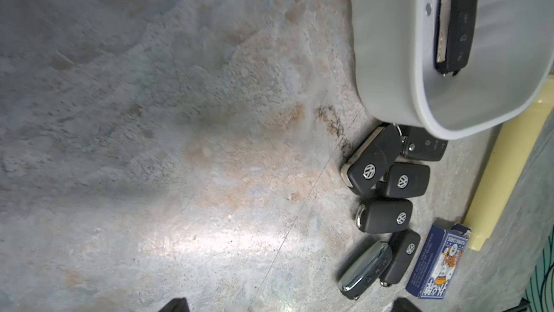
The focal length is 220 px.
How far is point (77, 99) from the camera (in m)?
0.112
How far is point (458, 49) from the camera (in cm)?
19.3
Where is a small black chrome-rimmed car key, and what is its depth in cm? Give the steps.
Position in the image: (384, 216)
Edges: (384, 199), (384, 233)
Size in pixels = 233 - 199 = 34 px
True size ~ 3.4 cm
Depth = focal length * true size / size in pixels = 220 * 3.4 / 34 = 22.0 cm
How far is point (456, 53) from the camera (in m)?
0.194
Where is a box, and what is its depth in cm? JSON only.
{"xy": [443, 249], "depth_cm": 26.8}
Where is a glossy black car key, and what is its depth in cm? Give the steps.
Position in the image: (366, 167)
Edges: (349, 188), (398, 131)
Size in pixels = sqrt((398 - 349)**2 + (188 - 131)**2) = 75 px
True size ~ 6.6 cm
Depth = focal length * true size / size in pixels = 220 * 6.6 / 75 = 19.4 cm
